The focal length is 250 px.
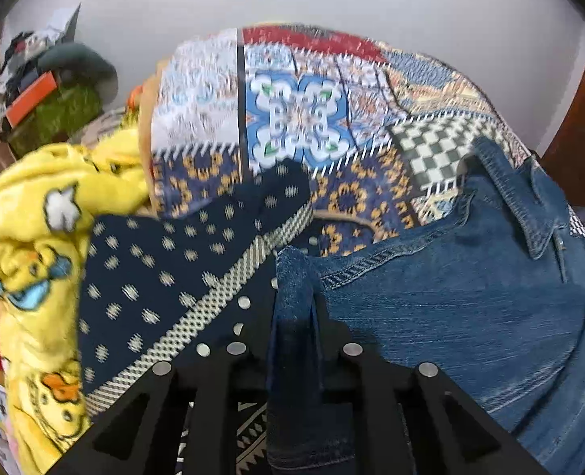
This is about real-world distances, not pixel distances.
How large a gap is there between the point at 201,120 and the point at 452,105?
0.322 metres

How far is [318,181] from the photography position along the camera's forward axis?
269 millimetres

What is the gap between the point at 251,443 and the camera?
0.329 ft

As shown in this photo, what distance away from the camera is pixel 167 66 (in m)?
0.238

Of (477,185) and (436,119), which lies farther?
(436,119)

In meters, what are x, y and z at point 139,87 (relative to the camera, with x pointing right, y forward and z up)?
(-0.207, 0.236, 0.202)

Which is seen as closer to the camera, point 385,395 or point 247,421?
point 385,395

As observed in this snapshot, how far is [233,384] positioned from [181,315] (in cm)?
10.2

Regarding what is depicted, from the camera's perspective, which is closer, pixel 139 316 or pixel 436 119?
pixel 139 316

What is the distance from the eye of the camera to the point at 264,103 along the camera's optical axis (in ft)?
0.830

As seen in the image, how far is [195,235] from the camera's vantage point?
19.4cm

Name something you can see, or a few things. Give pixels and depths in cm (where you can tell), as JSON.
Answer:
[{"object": "yellow cartoon blanket", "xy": [32, 238]}, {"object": "patchwork-covered bed", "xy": [297, 109], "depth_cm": 26.6}, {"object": "navy patterned cloth", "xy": [168, 287], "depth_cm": 15.4}, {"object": "blue denim jacket", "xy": [476, 303], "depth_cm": 11.3}]

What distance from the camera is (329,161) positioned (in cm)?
27.3

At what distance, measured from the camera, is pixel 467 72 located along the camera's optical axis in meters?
0.878

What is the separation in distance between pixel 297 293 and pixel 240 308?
0.060 metres

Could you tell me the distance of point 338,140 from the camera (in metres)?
0.281

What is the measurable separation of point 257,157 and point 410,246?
18.2cm

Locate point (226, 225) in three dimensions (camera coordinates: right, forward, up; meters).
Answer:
(-0.056, 0.202, 0.010)
